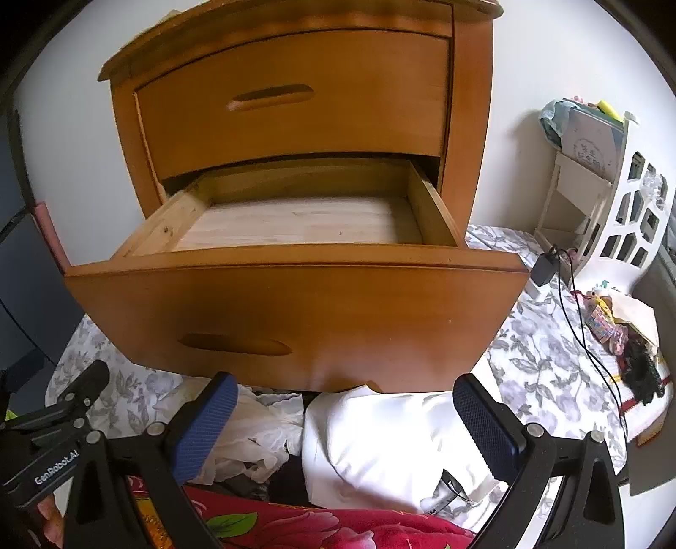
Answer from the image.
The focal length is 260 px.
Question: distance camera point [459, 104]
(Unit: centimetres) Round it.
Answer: It's 20 cm away.

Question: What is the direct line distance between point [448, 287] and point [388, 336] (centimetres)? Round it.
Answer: I'd say 6 cm.

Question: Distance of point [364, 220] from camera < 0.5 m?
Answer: yes

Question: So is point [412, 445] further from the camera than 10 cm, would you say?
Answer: yes

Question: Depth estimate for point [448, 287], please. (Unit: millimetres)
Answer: I'd estimate 138 mm.

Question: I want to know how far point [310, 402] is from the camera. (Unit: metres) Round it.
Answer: It's about 0.27 m away.

